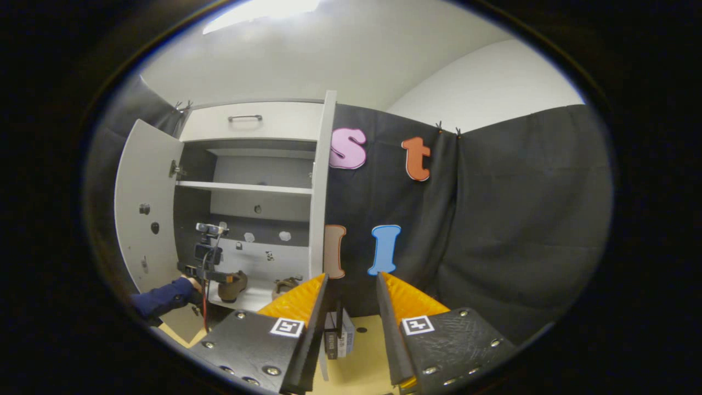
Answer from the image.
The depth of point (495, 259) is sixty-three centimetres.
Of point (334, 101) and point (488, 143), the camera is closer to point (334, 101).
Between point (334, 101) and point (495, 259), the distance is one hundred centimetres.
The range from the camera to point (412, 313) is eight centimetres.
